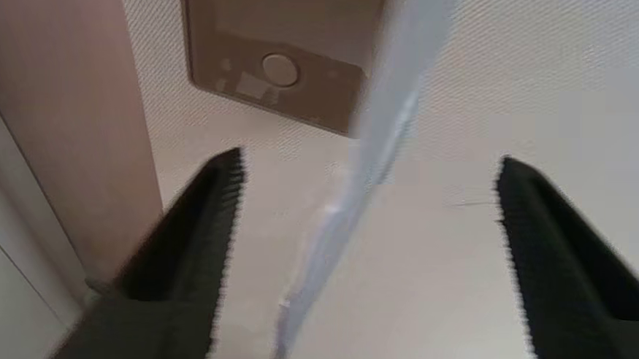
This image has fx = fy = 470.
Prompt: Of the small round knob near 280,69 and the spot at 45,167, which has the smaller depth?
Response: small round knob near 280,69

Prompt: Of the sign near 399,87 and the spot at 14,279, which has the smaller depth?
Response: sign near 399,87

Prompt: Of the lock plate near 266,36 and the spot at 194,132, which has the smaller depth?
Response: lock plate near 266,36

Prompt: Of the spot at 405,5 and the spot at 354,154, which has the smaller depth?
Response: spot at 405,5

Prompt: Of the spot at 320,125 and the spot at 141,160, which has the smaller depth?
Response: spot at 320,125

